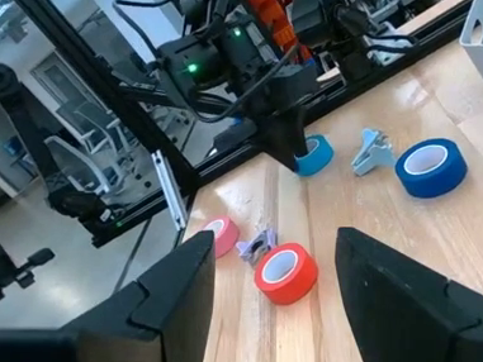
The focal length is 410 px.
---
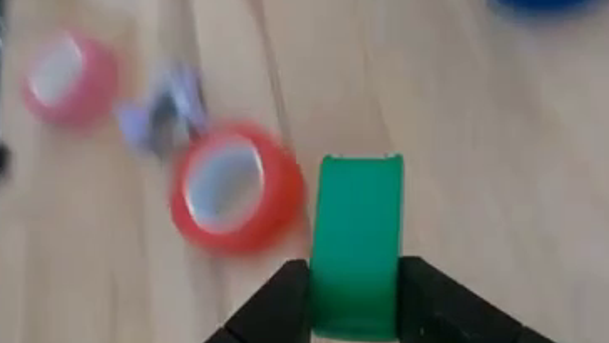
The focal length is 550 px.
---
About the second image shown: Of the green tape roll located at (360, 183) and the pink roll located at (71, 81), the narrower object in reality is the green tape roll.
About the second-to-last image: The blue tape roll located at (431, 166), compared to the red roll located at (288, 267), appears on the right side in the image.
